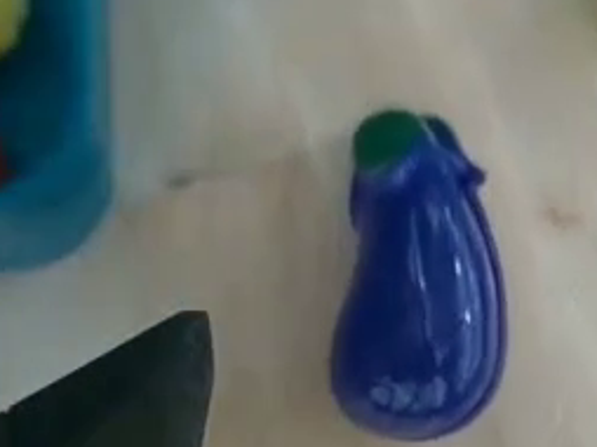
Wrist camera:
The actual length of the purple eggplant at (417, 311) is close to seven centimetres.
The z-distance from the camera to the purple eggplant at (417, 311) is fifteen centimetres.
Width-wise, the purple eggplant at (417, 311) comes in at three centimetres.
